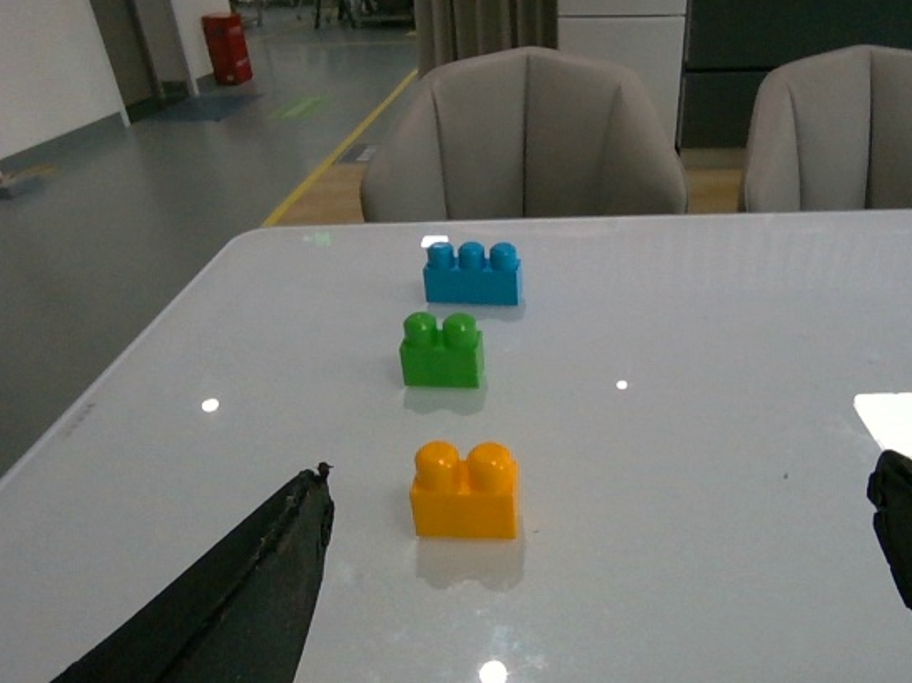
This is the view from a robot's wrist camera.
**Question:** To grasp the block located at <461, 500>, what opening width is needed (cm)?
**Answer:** 6.5 centimetres

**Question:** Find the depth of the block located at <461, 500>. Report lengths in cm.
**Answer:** 40.4 centimetres

